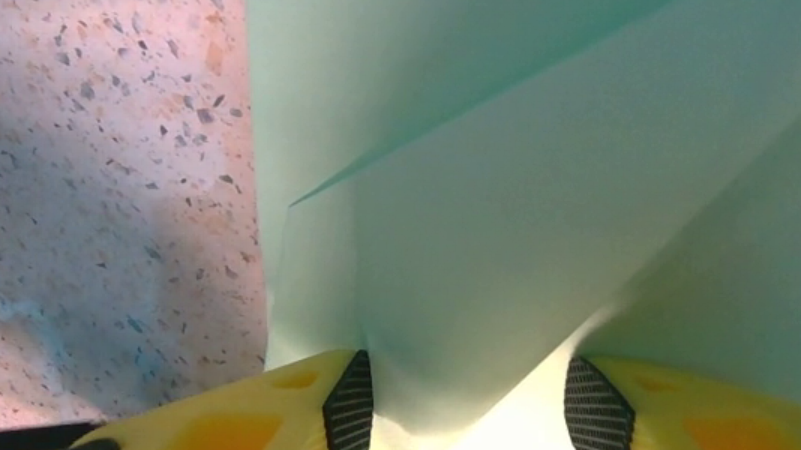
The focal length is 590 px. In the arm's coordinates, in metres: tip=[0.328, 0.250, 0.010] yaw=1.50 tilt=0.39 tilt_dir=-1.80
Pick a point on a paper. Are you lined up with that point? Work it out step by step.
Paper: at (678, 18)
Spot straight below the gripper: (482, 369)
Offset right in the image ≈ 0.024 m
Offset up in the image ≈ 0.057 m
Image right, in the arm's axes = (cos(yaw), sin(yaw)) = (cos(1.50), sin(1.50)) = (0.071, 0.997)
Image up, in the arm's axes = (-sin(yaw), cos(yaw)) = (-0.997, 0.071)
Move = offset right * image right + offset up * image up = 0.024 * (0.071, 0.997) + 0.057 * (-0.997, 0.071) = (-0.055, 0.028) m
New position = tip + move = (0.328, 0.250) + (-0.055, 0.028) = (0.273, 0.278) m
Distance to move = sqrt((-0.055)^2 + 0.028^2) = 0.062 m
Lined up (within 0.02 m)? 0.062 >= 0.02, so no
